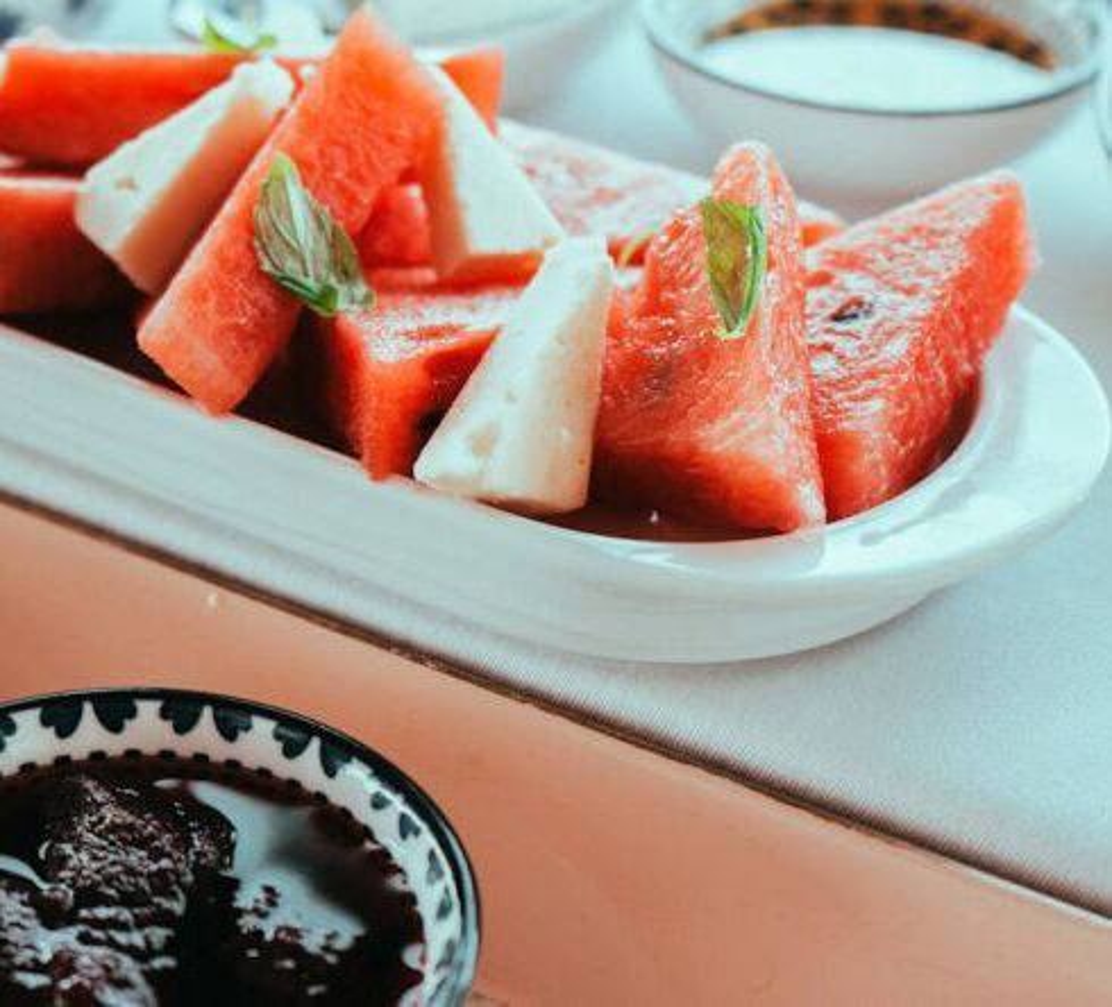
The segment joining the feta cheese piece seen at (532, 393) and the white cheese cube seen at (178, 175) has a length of eleven centimetres.
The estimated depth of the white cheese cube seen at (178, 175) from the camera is sixty-seven centimetres.
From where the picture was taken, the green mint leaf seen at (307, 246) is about sixty-five centimetres away.
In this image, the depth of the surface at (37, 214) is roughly sixty-eight centimetres.
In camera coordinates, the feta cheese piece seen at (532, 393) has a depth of sixty-one centimetres.
